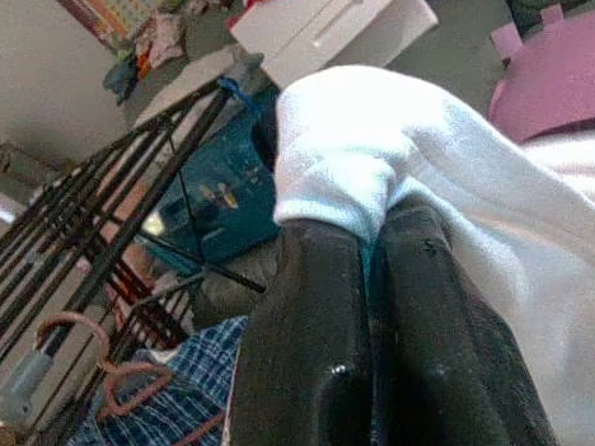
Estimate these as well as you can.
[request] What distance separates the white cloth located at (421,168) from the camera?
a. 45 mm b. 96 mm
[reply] b
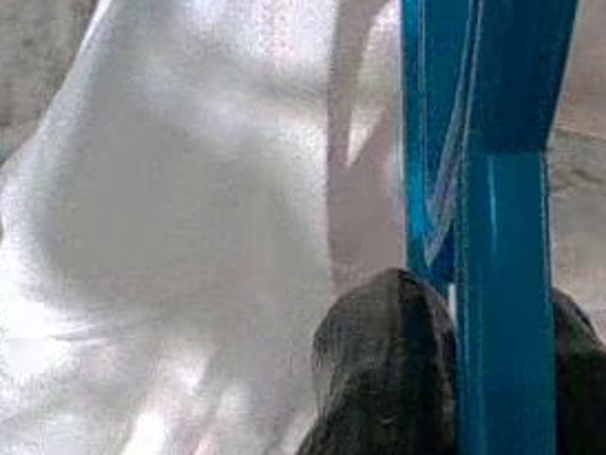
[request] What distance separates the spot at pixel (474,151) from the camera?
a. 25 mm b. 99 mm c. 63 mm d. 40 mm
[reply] c
